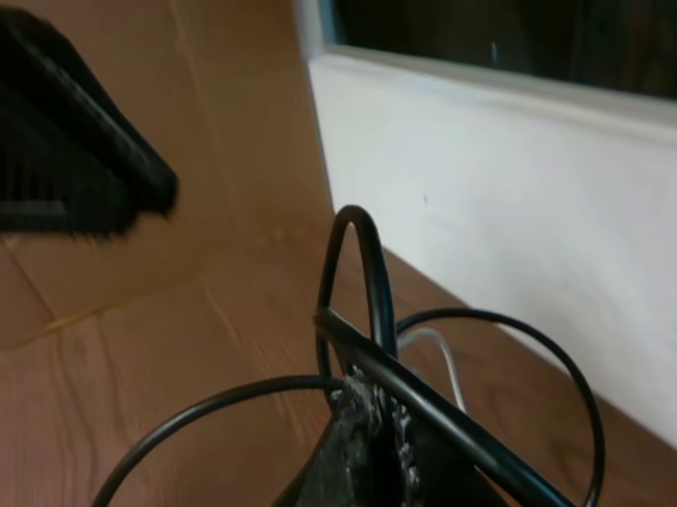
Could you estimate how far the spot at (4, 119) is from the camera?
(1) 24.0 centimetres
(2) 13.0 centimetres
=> 2
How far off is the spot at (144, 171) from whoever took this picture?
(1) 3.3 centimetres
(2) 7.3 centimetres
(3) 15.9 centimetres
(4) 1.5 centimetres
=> 3
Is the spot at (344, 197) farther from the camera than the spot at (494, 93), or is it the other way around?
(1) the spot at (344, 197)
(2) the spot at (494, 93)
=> 1
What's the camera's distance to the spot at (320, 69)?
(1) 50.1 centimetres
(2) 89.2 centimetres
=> 2
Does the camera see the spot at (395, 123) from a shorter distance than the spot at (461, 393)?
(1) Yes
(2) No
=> 2
